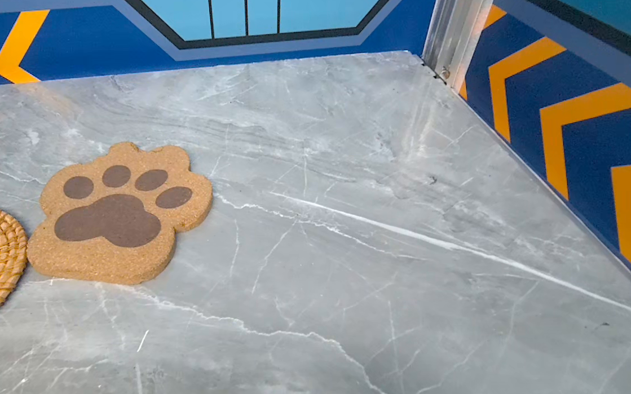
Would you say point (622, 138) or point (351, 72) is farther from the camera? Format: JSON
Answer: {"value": "point (351, 72)"}
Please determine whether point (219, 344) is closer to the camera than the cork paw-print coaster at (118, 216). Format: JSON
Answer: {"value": true}
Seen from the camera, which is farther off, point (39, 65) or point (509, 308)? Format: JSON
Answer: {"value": "point (39, 65)"}
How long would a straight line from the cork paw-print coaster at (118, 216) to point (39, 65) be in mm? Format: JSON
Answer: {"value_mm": 262}
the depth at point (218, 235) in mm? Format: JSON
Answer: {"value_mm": 237}
